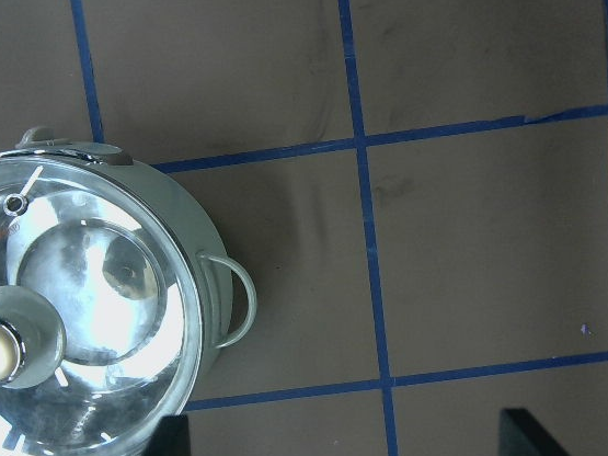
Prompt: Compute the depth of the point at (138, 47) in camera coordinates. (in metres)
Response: 0.466

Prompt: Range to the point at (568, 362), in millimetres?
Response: 496

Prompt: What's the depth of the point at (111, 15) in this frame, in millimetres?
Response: 463

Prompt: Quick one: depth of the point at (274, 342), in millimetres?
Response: 498

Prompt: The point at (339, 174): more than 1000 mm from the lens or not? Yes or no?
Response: no

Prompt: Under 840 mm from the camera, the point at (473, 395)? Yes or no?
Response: yes

